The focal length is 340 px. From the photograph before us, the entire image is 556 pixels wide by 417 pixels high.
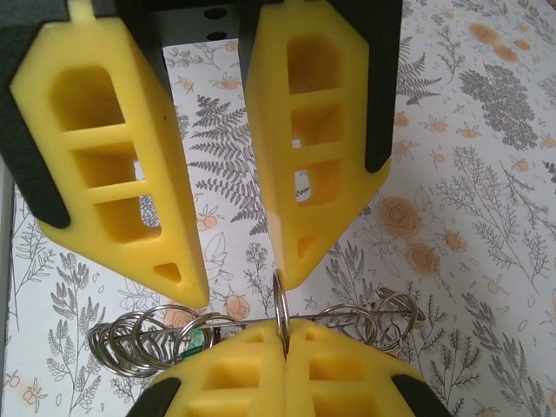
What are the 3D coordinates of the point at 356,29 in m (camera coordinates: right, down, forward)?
(0.014, -0.034, 0.063)

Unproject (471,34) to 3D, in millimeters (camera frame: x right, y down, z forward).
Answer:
(254, -232, 446)

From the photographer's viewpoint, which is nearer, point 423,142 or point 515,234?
point 515,234

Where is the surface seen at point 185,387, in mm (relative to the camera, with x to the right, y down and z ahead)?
(-17, 32, 60)

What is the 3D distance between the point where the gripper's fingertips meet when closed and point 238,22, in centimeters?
9.0

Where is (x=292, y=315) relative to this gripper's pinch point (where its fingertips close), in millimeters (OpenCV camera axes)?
(8, 45, 160)

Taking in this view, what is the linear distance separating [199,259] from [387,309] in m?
0.218

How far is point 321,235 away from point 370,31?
44 mm

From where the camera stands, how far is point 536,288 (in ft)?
0.957

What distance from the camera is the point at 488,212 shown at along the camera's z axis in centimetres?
32.1

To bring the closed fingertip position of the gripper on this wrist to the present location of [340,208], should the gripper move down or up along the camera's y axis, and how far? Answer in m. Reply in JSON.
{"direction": "up", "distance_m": 0.035}

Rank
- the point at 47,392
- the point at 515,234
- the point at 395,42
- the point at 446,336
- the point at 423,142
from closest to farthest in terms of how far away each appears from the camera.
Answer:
the point at 395,42 → the point at 47,392 → the point at 446,336 → the point at 515,234 → the point at 423,142

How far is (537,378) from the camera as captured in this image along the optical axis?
258mm

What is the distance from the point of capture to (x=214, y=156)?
30.7 cm

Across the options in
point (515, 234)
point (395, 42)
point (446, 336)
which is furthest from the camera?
point (515, 234)

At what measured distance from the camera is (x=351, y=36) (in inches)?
2.51

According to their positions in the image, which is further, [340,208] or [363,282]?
[363,282]

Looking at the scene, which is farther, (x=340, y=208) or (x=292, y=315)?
(x=292, y=315)

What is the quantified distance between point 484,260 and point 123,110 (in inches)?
12.67

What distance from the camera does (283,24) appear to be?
61mm

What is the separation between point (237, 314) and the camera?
24.9 centimetres

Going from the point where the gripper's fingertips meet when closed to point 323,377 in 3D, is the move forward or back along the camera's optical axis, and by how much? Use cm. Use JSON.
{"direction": "back", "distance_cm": 2.2}

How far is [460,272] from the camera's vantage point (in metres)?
0.289

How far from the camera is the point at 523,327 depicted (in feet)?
0.900

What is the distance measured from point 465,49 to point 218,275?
1.370 feet

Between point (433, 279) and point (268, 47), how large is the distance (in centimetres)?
27.1
